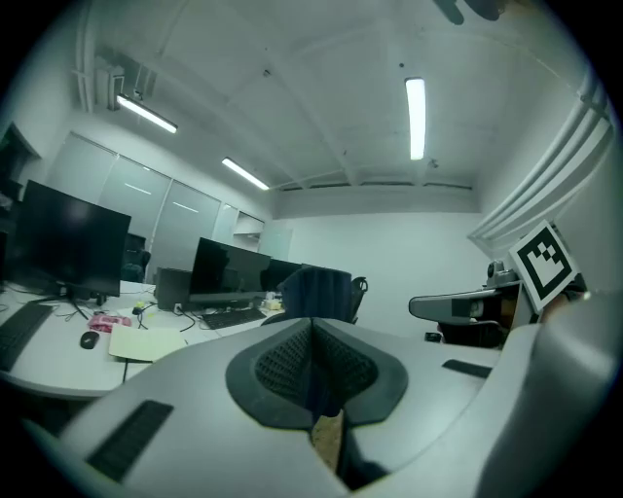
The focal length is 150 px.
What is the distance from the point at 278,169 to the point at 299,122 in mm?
1696

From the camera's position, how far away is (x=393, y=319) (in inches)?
97.23

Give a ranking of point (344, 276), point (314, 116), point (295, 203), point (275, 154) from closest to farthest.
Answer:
1. point (344, 276)
2. point (314, 116)
3. point (275, 154)
4. point (295, 203)

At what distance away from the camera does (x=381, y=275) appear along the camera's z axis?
111.81 inches

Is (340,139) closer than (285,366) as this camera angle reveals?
No

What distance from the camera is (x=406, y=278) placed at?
258.9 centimetres

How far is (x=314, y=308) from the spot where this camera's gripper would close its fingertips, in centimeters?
35.4

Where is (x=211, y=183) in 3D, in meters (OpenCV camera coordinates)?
(-2.414, -1.511, 3.044)

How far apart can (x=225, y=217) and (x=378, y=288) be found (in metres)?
3.933

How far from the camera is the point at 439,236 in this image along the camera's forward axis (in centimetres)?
247.9

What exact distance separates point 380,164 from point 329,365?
11.976 feet

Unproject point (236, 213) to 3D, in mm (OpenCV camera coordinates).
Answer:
(-2028, -865, 3696)

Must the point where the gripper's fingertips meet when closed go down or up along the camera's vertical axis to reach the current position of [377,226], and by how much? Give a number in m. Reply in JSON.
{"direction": "up", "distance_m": 0.494}

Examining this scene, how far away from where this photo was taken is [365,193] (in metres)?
3.568

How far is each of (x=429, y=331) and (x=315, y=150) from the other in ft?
14.271

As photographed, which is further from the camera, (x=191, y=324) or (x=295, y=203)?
(x=295, y=203)

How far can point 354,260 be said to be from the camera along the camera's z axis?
3214mm

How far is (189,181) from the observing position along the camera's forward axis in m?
2.585

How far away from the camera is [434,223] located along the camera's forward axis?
8.502 feet

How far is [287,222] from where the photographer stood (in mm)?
4448

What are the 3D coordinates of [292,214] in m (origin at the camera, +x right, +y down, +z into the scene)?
(-0.583, -0.963, 4.495)

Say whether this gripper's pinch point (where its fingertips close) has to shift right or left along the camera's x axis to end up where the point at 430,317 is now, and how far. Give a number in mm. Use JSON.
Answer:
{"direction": "right", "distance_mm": 131}

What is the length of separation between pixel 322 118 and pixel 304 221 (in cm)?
263.0

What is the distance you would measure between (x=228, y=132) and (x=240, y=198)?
173.1 centimetres

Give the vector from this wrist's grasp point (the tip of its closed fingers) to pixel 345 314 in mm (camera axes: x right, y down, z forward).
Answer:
(116, 202, 399)

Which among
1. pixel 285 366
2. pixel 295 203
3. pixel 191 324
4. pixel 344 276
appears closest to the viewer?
pixel 285 366

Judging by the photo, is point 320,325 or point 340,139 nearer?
point 320,325
